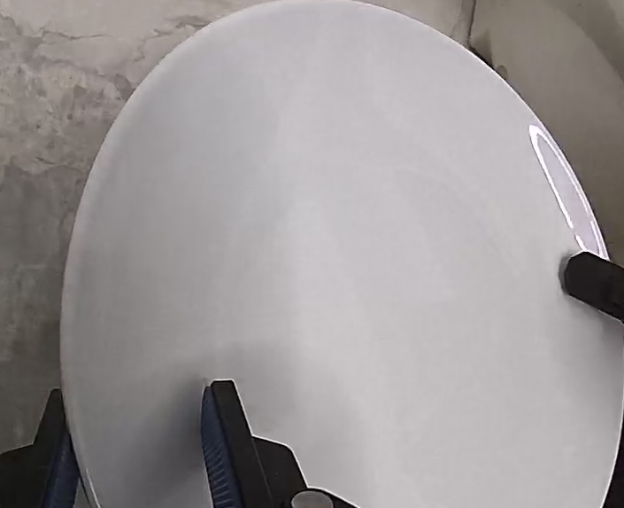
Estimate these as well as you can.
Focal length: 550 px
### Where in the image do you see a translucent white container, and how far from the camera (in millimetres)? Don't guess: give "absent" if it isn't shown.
absent

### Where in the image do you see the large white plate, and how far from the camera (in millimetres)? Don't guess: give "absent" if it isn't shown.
[346, 317], 167 mm

